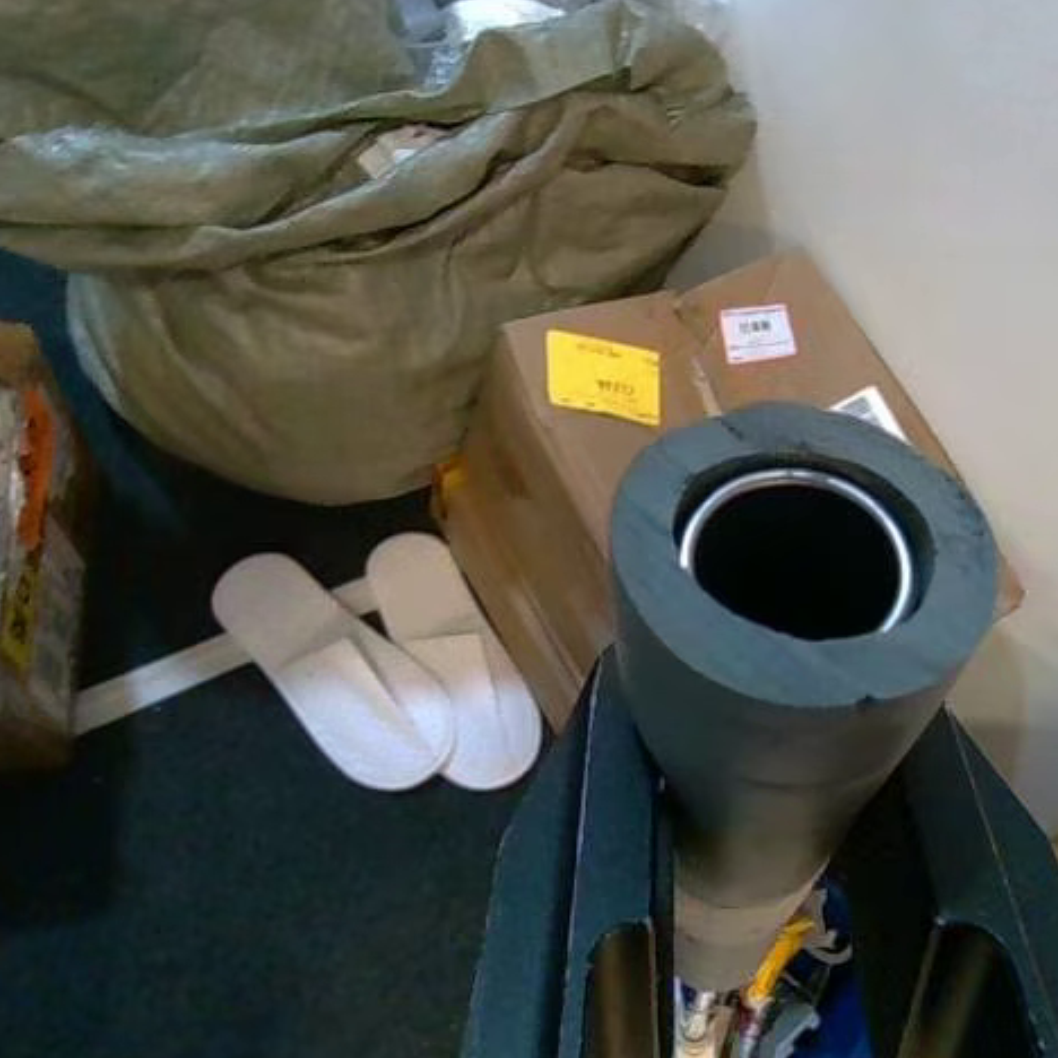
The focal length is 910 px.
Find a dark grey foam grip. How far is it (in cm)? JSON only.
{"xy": [774, 729], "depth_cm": 6.3}
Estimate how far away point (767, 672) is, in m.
0.061
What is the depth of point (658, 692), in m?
0.068
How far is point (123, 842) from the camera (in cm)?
75.4
